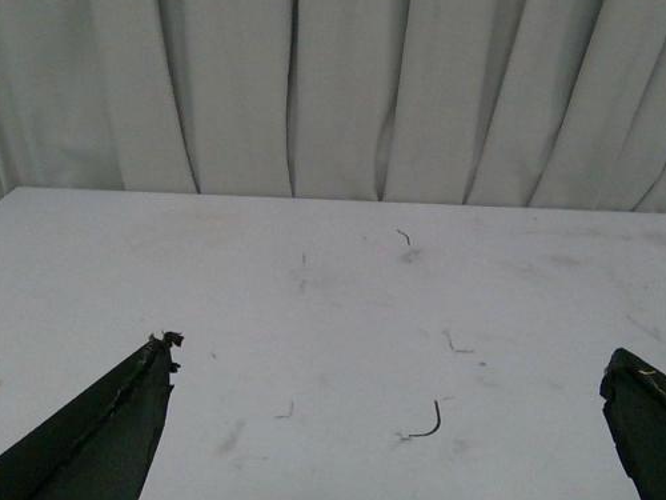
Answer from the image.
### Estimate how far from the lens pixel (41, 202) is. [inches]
26.6 in

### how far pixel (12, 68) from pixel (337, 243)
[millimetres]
418 mm

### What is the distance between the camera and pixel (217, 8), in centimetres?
54.3 cm

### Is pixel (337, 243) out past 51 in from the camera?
No

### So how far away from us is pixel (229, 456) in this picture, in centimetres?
37.5 cm

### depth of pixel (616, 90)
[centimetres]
57.7 cm

